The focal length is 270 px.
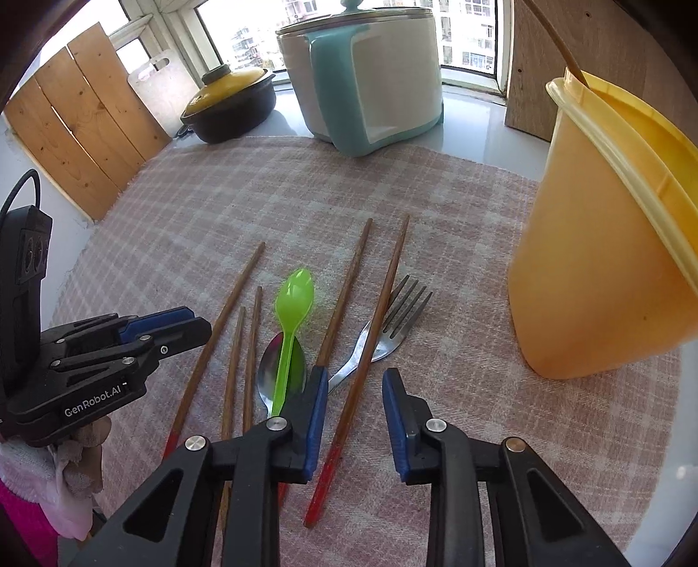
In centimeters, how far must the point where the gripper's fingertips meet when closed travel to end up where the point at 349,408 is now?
3.0

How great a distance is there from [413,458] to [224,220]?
269 mm

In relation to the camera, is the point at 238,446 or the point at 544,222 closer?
the point at 238,446

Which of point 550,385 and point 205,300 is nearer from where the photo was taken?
point 550,385

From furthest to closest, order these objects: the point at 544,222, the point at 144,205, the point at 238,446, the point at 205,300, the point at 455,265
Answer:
the point at 144,205
the point at 205,300
the point at 455,265
the point at 544,222
the point at 238,446

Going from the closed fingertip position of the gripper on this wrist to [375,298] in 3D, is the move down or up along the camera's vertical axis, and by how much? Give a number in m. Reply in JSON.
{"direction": "up", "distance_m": 0.040}

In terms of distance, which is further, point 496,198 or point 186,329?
point 496,198

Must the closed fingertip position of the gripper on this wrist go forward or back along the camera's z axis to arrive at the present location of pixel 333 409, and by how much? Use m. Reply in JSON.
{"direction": "forward", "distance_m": 0.024}

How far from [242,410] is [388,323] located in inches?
4.55

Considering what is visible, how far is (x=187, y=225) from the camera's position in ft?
0.855

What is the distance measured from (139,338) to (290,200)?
7.04 inches

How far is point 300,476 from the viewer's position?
0.213 feet

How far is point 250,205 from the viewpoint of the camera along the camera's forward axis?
248 mm

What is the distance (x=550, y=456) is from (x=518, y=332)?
8.5cm

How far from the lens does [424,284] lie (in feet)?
0.579

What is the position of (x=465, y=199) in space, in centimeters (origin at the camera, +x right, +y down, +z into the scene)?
(9.6, -8.8, 20.0)

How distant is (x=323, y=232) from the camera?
21.1cm

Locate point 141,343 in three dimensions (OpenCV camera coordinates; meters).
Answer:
(-0.114, 0.022, 0.112)

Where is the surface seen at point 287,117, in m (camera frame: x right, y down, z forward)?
(-0.100, -0.289, 0.334)

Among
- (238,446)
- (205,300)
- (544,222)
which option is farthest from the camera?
(205,300)

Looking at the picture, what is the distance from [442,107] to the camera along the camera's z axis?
0.238 m

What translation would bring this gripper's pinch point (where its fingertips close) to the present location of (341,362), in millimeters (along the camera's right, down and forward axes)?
(-8, 1, 36)

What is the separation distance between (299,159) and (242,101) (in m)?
0.168

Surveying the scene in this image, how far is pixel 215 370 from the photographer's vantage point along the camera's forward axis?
0.180 metres

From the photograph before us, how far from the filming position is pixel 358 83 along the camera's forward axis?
6.63 inches

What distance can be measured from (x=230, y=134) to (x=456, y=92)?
36.2 cm

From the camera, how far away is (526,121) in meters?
0.224
